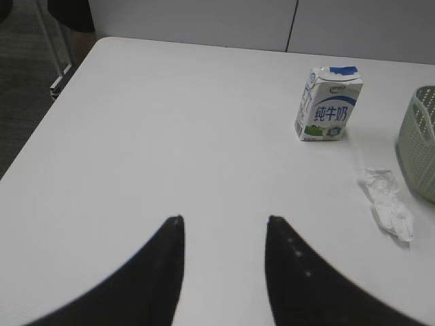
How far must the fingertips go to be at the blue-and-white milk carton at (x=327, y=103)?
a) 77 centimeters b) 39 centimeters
b) 39 centimeters
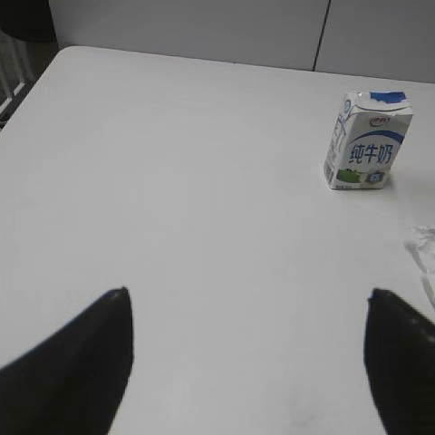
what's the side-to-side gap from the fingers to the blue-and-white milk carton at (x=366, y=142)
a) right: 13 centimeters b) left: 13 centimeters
a) right: 13 centimeters
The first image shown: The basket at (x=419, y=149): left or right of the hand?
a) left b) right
b) right
